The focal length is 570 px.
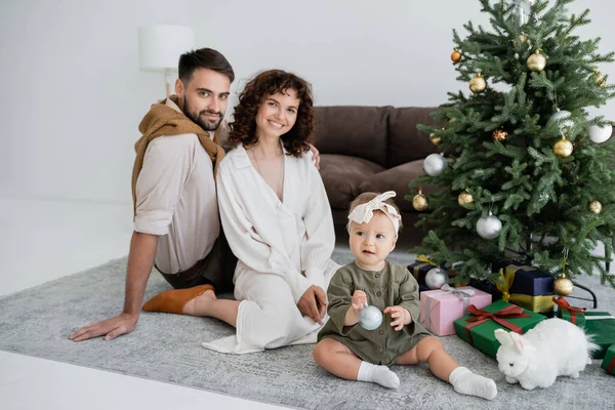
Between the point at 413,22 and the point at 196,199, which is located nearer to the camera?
the point at 196,199

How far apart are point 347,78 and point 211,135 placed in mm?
2408

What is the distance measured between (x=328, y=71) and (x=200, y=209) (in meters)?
2.93

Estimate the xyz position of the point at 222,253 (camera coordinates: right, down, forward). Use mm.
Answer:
(-391, 225, 2641)

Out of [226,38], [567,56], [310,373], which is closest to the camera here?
[310,373]

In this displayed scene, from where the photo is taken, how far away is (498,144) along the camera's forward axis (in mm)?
2264

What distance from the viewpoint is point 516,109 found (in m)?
2.28

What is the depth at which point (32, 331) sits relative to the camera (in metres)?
2.28

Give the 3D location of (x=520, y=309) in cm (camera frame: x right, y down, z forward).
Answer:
(79, 39, 212)

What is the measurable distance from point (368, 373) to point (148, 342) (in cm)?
87

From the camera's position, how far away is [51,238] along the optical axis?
4.17m

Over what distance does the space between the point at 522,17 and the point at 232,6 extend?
3.54 m

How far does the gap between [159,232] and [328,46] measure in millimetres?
3250

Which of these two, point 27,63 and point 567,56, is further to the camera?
point 27,63

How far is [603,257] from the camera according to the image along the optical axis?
2.36 meters

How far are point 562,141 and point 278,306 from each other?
1.25 meters

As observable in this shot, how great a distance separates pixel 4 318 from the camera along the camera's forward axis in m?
2.43

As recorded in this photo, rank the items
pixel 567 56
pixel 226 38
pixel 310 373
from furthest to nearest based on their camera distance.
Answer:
pixel 226 38 → pixel 567 56 → pixel 310 373

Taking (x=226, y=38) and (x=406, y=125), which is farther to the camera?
(x=226, y=38)

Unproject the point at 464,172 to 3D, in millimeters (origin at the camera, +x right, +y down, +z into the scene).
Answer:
(661, -136, 2400)

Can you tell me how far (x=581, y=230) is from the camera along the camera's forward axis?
87.2 inches

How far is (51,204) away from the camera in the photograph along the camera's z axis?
587 cm

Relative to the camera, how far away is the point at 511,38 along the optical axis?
2.39 metres
